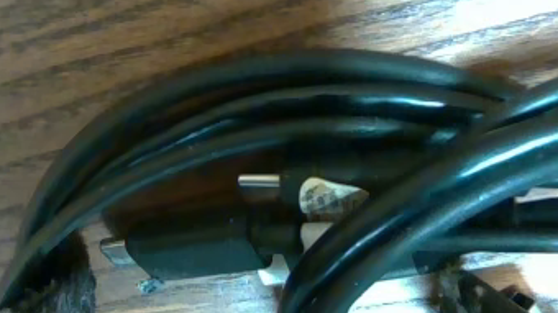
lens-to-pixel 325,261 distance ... 0.083 m
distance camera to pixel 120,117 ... 0.082 m
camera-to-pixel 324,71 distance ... 0.078 m
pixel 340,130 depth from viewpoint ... 0.080 m
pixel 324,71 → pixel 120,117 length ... 0.032 m
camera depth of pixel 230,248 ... 0.086 m
